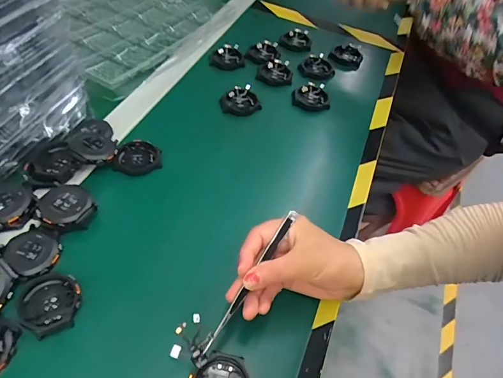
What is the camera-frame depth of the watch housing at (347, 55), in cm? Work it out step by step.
Edge pixels: (330, 51), (360, 65)
True size across the view ≈ 5.5 cm
Apparent size = √((360 - 330)² + (65 - 51)²) = 33 px
Focal length ≈ 380 px
Depth = focal length × true size / apparent size = 380 × 5.5 / 33 = 63.3 cm
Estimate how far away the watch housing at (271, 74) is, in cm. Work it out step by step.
Edge pixels: (256, 74), (292, 74)
True size across the view ≈ 5.6 cm
Apparent size = 292 - 256 = 36 px
Depth = focal length × true size / apparent size = 380 × 5.6 / 36 = 59.1 cm
